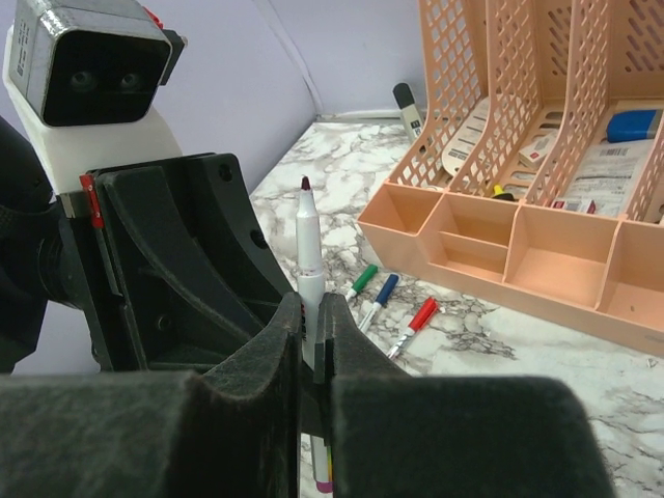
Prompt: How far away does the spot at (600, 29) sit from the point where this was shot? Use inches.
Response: 16.5 in.

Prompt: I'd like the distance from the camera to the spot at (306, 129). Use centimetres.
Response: Approximately 88.4 cm.

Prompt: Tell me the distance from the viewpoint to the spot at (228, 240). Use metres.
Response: 0.173 m from the camera.

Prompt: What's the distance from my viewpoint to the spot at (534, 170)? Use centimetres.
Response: It's about 50.4 cm away.

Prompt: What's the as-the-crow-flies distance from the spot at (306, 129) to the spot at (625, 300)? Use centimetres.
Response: My estimate is 68.4 cm.

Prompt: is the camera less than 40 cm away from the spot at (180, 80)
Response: No.

